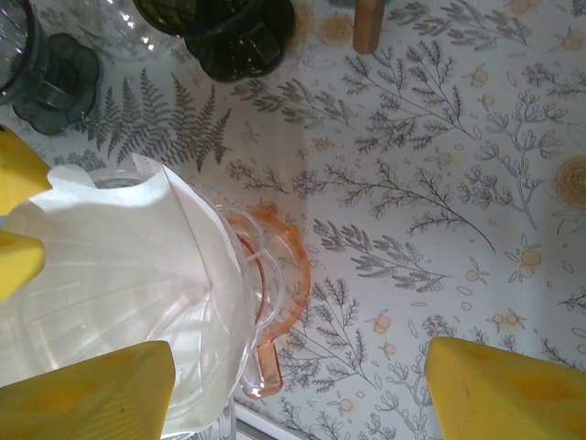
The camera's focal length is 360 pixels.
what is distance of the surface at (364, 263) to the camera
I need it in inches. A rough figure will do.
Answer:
Around 11 in.
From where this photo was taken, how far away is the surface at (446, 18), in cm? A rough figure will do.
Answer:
Estimated at 28 cm.
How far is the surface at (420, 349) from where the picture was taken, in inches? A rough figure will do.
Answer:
10 in from the camera.
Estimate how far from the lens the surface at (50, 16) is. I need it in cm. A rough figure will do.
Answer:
Depth: 35 cm.
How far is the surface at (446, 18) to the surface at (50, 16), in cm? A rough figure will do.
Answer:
About 37 cm, straight-line.
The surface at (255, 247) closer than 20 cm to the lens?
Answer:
nope
